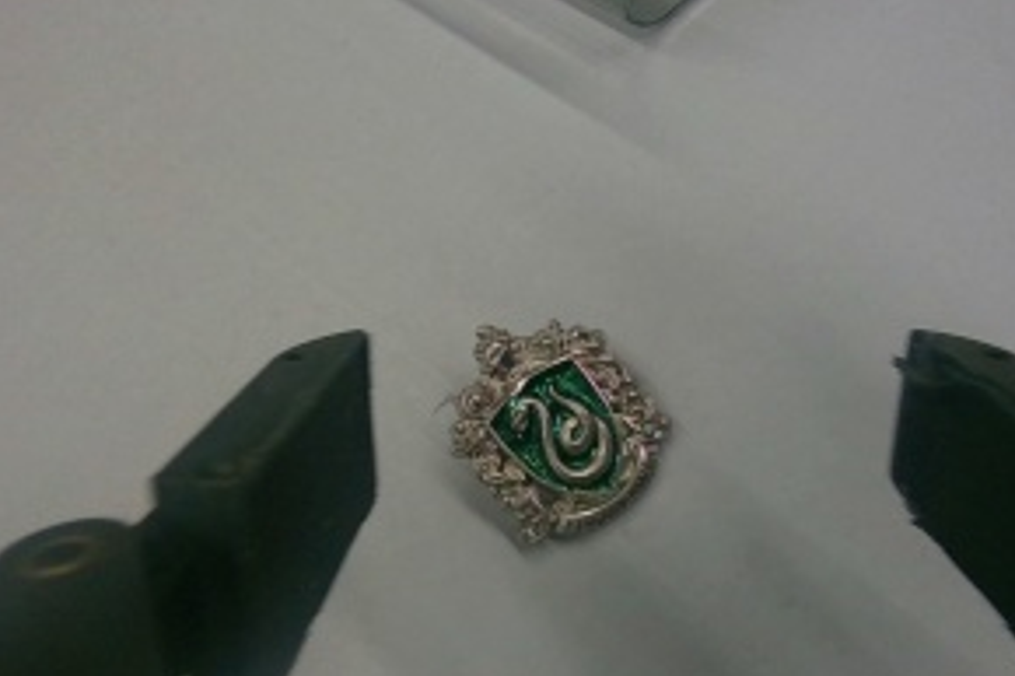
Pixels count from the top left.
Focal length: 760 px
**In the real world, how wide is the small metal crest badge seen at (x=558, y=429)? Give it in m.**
0.039 m

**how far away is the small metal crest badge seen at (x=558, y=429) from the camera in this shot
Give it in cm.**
13.0 cm

